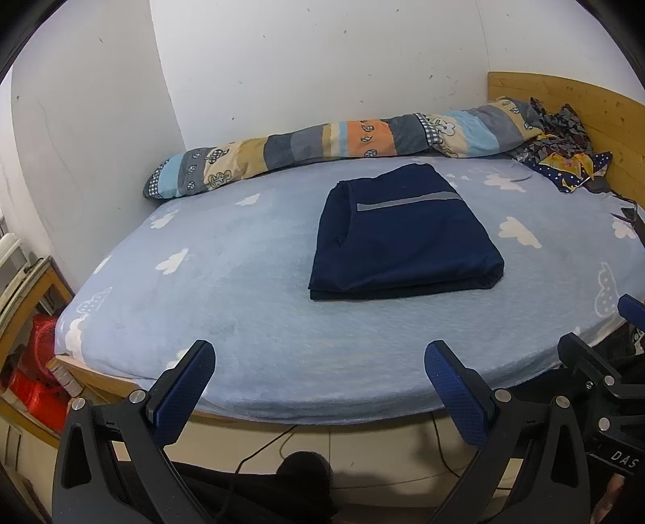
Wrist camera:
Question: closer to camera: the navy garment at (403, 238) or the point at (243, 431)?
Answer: the navy garment at (403, 238)

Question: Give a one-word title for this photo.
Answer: Bedroom

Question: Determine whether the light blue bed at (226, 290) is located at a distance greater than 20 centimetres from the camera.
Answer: yes

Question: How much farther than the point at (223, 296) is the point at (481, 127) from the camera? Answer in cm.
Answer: 31.1 centimetres

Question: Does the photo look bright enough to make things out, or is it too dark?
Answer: Bright enough

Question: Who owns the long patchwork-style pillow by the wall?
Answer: The photo doesn't show who owns it, so I can't tell.

